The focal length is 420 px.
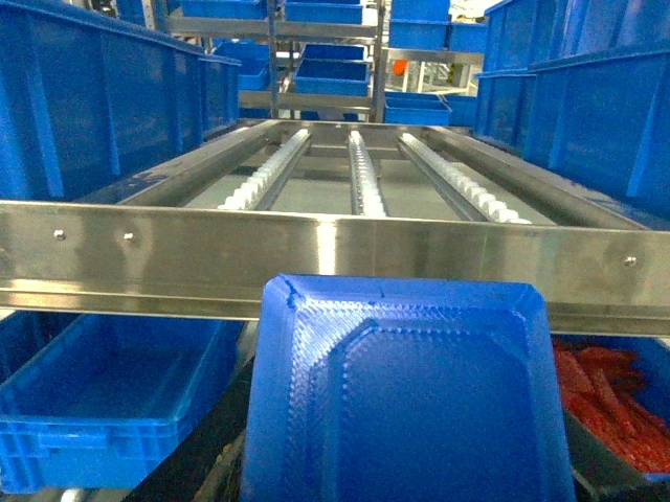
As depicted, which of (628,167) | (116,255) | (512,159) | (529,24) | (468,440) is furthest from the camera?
(529,24)

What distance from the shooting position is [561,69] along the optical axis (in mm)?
622

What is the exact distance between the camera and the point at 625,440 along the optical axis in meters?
0.767

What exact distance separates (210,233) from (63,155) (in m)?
0.169

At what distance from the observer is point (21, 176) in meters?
0.341

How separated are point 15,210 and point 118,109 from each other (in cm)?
19.3

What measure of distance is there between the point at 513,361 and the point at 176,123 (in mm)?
671

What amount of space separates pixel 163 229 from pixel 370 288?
306 millimetres

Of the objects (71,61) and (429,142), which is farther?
(429,142)

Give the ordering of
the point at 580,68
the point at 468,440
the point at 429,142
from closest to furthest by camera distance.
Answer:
the point at 468,440 < the point at 580,68 < the point at 429,142

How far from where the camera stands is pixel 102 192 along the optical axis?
39.3 centimetres

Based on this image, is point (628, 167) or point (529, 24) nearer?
point (628, 167)

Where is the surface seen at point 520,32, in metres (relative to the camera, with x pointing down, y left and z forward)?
(-0.481, -0.367, 0.882)

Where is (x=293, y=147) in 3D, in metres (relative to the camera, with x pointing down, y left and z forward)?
(-0.238, 0.108, 0.881)

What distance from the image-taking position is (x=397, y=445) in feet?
0.198

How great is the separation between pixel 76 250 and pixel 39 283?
2.01 inches

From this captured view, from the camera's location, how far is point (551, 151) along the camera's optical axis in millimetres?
646

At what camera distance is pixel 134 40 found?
1.597 ft

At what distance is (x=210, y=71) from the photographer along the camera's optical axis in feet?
2.888

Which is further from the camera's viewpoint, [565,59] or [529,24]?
[529,24]

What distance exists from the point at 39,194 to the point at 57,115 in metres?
0.070

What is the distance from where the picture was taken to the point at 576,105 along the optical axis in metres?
0.582

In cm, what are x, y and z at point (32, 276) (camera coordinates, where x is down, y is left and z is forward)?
(1.2, 25.9, 34.9)
